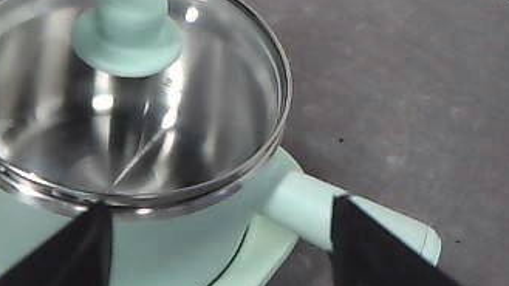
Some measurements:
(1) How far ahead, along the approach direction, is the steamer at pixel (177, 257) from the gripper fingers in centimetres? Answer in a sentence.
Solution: The forward distance from the fingertips along the gripper's pointing direction to the steamer at pixel (177, 257) is 14.5 cm.
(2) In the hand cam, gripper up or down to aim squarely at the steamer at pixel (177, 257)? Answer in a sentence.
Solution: In this camera frame, the fingers aim at the steamer at pixel (177, 257) once they move down.
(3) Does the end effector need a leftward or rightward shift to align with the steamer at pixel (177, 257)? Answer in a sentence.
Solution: To grasp the steamer at pixel (177, 257), the jaws have to slide left.
